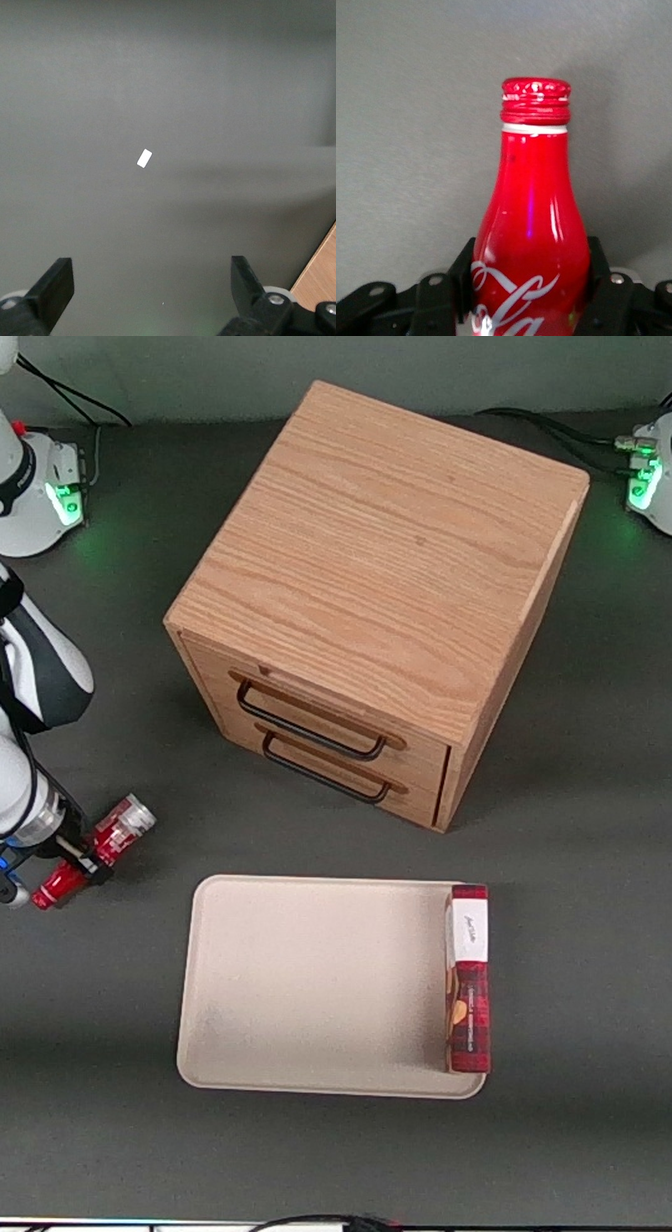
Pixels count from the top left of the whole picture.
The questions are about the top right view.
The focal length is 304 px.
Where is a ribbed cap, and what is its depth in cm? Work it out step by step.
Pixel: (534, 100)
Opposite edges: (502, 100), (568, 102)
Size in pixels = sqrt((568 - 502)^2 + (102 - 100)^2) = 66 px
Actual size ≈ 2.4 cm
Distance = focal length * actual size / size in pixels = 304 * 2.4 / 66 = 11.1 cm
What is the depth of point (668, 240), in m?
0.15
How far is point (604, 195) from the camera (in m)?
0.15
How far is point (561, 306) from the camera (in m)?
0.10
